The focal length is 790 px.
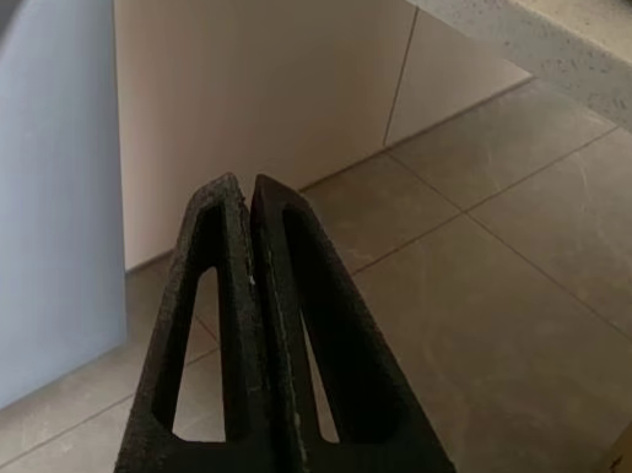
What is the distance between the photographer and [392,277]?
1.463 m

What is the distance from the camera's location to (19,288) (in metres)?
1.010

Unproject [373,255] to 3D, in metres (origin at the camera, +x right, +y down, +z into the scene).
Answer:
(0.096, 0.034, 1.488)

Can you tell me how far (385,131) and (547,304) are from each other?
427 millimetres

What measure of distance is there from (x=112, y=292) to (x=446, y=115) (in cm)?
84.6

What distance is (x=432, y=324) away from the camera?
1410 mm

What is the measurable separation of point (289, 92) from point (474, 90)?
553mm

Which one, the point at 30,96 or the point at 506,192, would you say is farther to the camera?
the point at 506,192

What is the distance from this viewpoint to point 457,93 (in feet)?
5.473

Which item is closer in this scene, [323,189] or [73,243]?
[73,243]

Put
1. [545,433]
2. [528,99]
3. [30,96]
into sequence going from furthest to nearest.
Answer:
[528,99] > [545,433] > [30,96]

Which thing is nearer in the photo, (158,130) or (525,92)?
(158,130)

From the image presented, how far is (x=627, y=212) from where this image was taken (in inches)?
64.95

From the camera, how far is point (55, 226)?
0.987m

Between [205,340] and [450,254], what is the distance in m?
0.490

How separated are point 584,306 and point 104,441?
2.797 feet

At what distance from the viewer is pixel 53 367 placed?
1.164 meters

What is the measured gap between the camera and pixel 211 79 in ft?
3.781

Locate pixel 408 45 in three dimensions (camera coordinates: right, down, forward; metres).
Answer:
(0.154, -0.337, 1.448)

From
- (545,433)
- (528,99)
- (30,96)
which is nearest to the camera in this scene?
(30,96)

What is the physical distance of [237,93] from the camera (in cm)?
121.1

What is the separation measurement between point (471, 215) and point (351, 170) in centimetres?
24.3

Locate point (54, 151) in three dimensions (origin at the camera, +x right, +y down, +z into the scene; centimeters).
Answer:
(-31.1, -10.2, 91.2)
